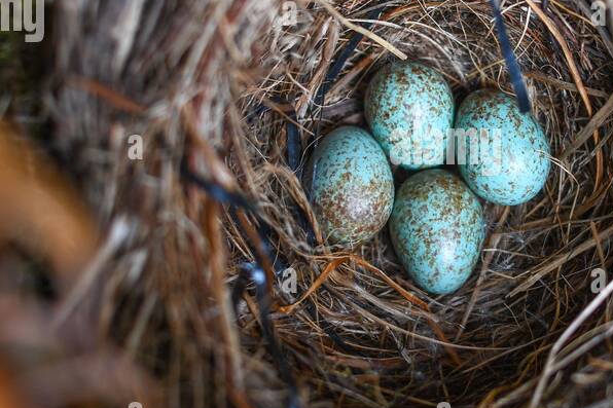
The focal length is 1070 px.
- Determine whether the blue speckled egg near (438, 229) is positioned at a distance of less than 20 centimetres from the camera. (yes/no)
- no
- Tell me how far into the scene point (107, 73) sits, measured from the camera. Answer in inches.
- roughly 6.9 inches
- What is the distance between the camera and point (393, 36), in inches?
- roughly 10.1 inches
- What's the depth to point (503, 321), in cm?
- roughly 25.3 centimetres
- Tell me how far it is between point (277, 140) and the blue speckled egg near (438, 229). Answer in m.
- roughly 0.043 metres
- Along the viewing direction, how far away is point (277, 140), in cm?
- roughly 24.8 centimetres
